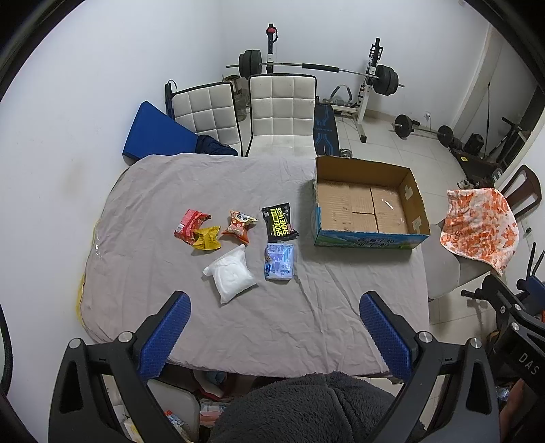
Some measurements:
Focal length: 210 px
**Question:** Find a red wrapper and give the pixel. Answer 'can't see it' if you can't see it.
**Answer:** column 188, row 226

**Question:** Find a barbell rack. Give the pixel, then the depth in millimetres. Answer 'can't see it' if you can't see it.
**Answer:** column 321, row 67, 1489 mm

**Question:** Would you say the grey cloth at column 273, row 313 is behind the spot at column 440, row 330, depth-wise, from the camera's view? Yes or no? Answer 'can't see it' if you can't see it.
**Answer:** No.

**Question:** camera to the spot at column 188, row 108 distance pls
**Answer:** About 1024 mm.

